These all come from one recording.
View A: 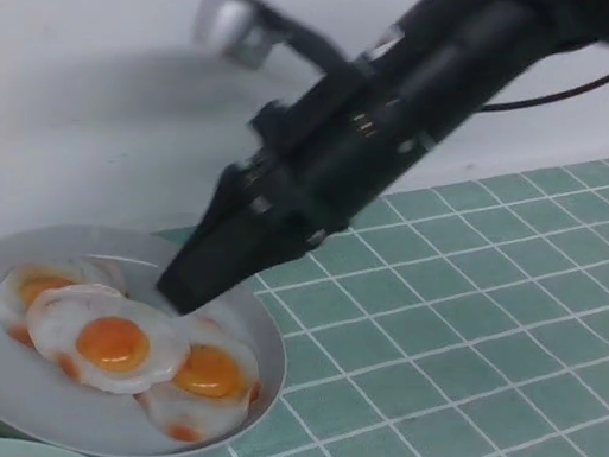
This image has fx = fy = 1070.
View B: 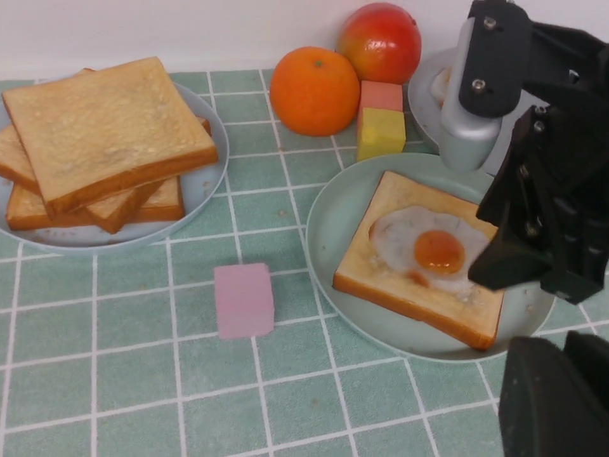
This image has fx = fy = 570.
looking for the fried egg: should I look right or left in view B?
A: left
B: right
B
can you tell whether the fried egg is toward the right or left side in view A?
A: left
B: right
A
